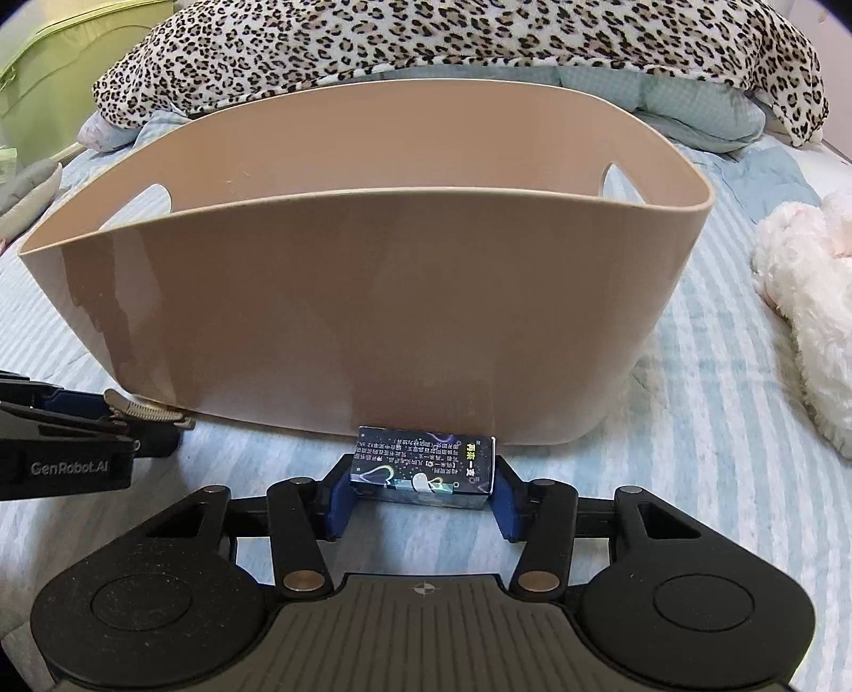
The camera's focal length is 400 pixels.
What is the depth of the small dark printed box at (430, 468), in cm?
12.9
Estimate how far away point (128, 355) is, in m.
0.144
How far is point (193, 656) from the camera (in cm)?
3.6
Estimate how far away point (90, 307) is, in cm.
11.9
